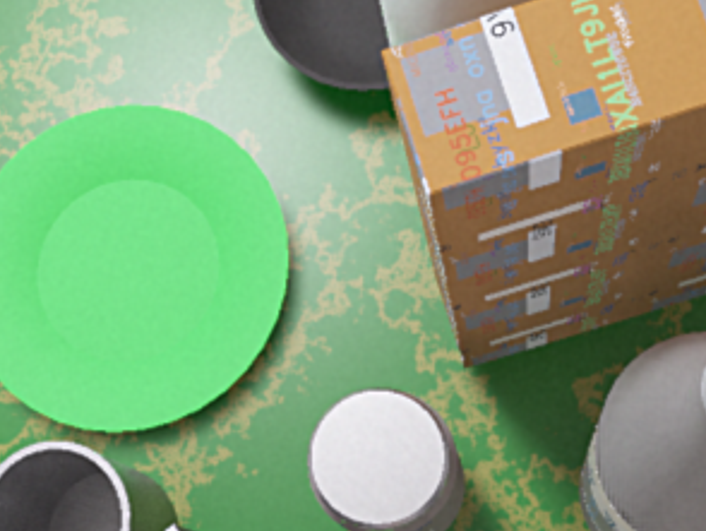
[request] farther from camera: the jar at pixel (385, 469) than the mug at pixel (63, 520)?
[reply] No.
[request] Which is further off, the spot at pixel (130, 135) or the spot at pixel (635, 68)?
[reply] The spot at pixel (130, 135) is further away.
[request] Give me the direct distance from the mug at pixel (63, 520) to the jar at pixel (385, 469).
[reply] Estimated: 0.202 m.
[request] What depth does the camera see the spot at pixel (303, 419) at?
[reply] Depth: 0.706 m.
